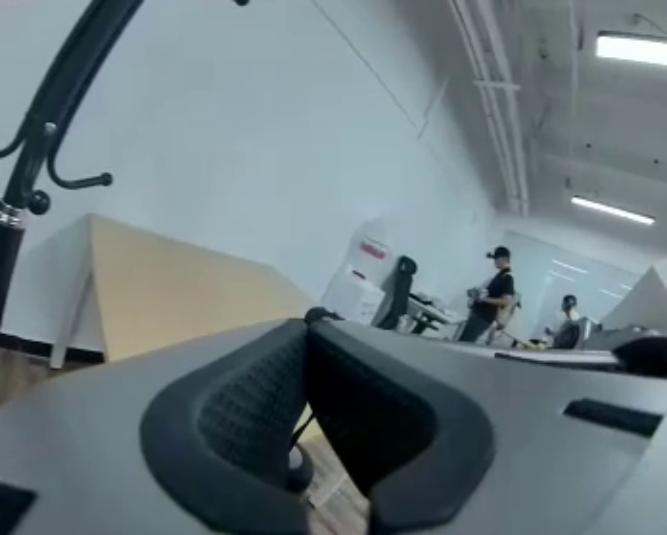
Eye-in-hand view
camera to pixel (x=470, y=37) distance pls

1.65 m

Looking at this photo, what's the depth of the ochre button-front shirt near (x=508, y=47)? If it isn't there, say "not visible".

not visible

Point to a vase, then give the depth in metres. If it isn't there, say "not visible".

not visible

